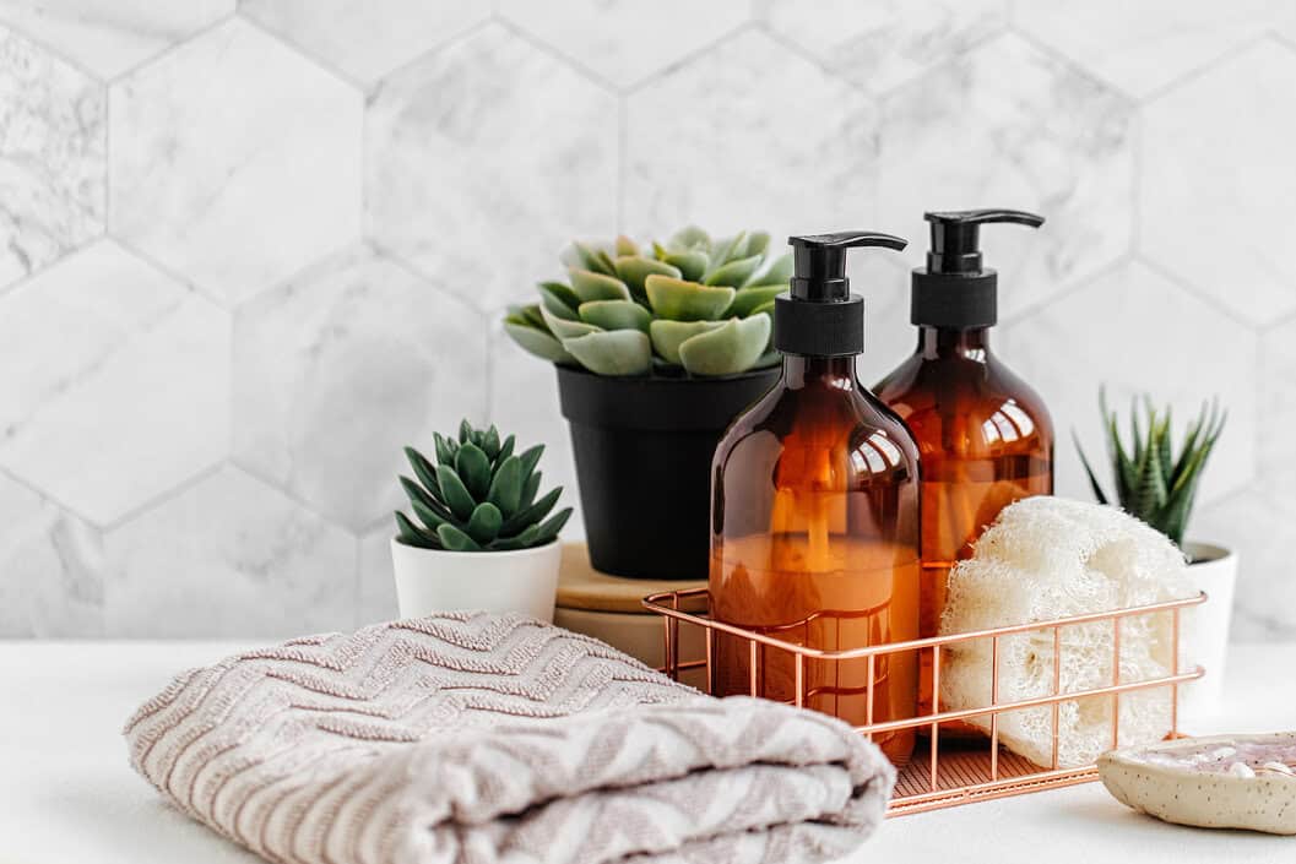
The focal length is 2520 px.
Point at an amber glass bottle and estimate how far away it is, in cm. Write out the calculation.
Pixel: (819, 514)
Opposite edges: (812, 237), (827, 711)
Apparent size = √((827 - 812)² + (711 - 237)²) = 474 px
True size ≈ 16.7 cm
Distance = focal length · true size / apparent size = 2520 · 16.7 / 474 = 88.8 cm
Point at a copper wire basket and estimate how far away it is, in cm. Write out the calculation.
Pixel: (931, 755)
Opposite edges: (666, 662), (1176, 732)
Apparent size = √((1176 - 666)² + (732 - 662)²) = 515 px
True size ≈ 18.6 cm
Distance = focal length · true size / apparent size = 2520 · 18.6 / 515 = 91.0 cm
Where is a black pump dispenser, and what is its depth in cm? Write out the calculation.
Pixel: (824, 297)
Opposite edges: (802, 356), (847, 231)
Apparent size = √((847 - 802)² + (356 - 231)²) = 133 px
True size ≈ 4.6 cm
Distance = focal length · true size / apparent size = 2520 · 4.6 / 133 = 87.2 cm
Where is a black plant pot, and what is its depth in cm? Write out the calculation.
Pixel: (651, 465)
Opposite edges: (630, 574), (666, 380)
Apparent size = √((666 - 630)² + (574 - 380)²) = 197 px
True size ≈ 7.8 cm
Distance = focal length · true size / apparent size = 2520 · 7.8 / 197 = 99.8 cm
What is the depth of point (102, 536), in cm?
113.8
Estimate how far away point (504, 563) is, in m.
0.958
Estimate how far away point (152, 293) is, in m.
1.122
